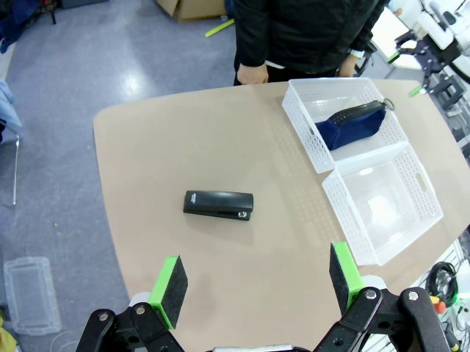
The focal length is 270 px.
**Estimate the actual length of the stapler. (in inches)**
Measured end to end, the stapler is approximately 4.4 inches.

